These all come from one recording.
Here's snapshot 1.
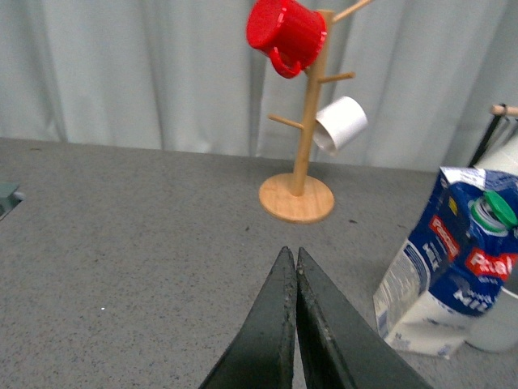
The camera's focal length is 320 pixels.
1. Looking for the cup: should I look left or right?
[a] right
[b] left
a
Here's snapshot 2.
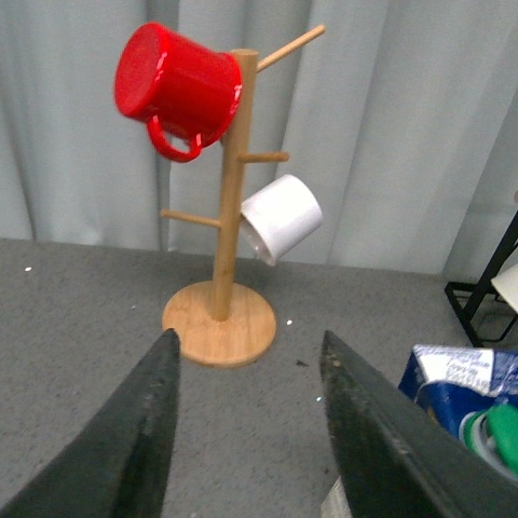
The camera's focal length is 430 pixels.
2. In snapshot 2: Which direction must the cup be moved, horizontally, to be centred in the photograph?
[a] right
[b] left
a
